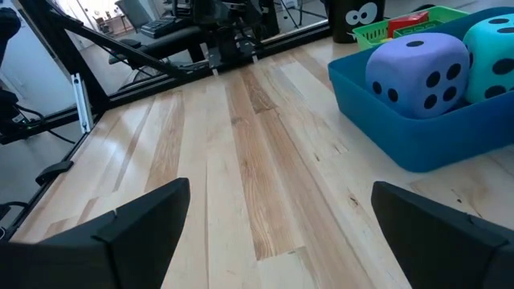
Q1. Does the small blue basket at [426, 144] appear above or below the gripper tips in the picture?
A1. Above.

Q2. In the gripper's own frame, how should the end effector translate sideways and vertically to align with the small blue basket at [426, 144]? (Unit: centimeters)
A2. Right by 13.7 cm, then down by 2.2 cm.

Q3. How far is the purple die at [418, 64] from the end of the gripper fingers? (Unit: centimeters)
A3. Approximately 24.0 cm.

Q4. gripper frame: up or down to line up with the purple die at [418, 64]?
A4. Up.

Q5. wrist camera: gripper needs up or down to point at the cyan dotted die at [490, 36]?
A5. Up.

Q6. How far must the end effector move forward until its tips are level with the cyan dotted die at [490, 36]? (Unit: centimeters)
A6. Approximately 18.6 cm.

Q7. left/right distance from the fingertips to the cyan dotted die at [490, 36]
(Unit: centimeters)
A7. Right by 22.3 cm.

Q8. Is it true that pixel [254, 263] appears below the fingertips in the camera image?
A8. Yes.

